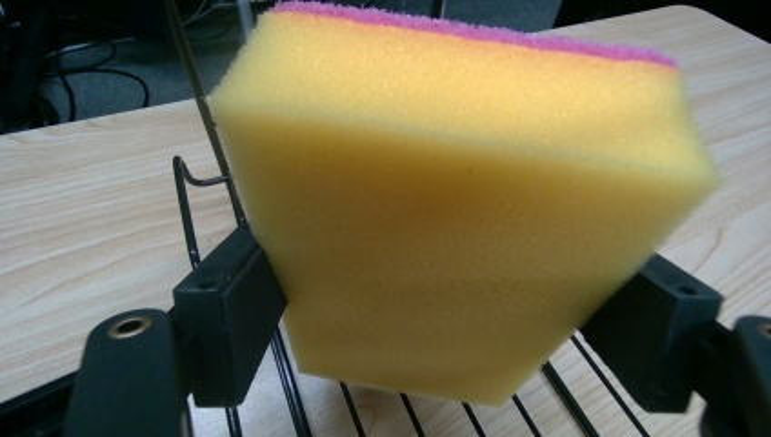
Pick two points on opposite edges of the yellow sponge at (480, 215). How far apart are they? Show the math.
Real size ≈ 5.8 cm
Opposite edges: (233, 177), (658, 243)
Apparent size = √((658 - 233)² + (243 - 177)²) = 430 px
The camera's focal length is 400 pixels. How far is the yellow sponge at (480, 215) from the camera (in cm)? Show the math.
Distance from the camera = focal length × real size / apparent size = 400 × 5.8 / 430 = 5.4 cm
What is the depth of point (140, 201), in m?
0.218
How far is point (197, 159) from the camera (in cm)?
24.1
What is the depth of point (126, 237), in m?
0.203
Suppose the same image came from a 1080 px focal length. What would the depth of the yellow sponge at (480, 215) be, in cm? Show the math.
Distance from the camera = focal length × real size / apparent size = 1080 × 5.8 / 430 = 14.6 cm
